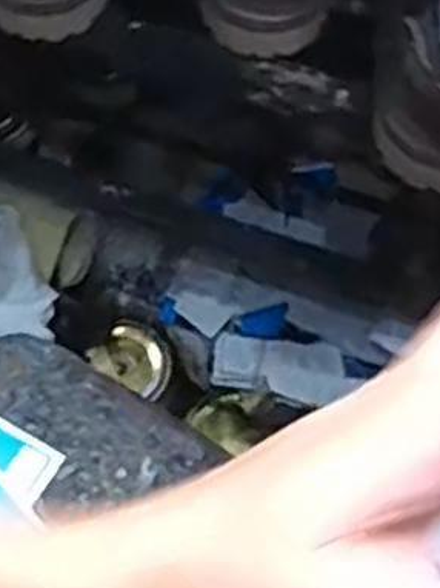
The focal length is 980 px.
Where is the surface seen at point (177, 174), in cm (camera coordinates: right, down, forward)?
(-4.4, -12.4, 102.8)

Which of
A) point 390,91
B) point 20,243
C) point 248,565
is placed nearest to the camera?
point 248,565

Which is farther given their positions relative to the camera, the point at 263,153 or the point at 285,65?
the point at 263,153

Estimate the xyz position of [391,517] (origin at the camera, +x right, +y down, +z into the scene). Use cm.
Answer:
(3.5, 4.5, 19.8)

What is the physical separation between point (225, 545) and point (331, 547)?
0.082 feet

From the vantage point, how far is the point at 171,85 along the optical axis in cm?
99.1

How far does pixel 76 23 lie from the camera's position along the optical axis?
2.228 feet

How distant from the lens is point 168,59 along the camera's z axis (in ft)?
3.206

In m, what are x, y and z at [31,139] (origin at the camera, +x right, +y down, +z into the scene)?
(-0.192, -0.157, 1.003)

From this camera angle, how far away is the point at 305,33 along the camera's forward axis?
682 millimetres

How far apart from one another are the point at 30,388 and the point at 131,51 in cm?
49.0

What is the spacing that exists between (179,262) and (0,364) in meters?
0.435

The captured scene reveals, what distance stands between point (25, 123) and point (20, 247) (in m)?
0.127

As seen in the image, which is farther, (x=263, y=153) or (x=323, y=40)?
(x=263, y=153)

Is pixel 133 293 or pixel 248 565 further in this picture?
pixel 133 293

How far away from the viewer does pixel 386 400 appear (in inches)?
8.77

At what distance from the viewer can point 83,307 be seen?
98.7cm

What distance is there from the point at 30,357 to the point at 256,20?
0.841 feet

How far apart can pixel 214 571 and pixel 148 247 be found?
759 mm

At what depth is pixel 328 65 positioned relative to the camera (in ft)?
2.227

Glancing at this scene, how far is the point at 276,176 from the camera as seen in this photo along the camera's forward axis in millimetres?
1011

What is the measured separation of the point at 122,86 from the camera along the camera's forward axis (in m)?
0.991

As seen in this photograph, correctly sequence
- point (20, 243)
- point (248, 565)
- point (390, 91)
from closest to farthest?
point (248, 565), point (390, 91), point (20, 243)
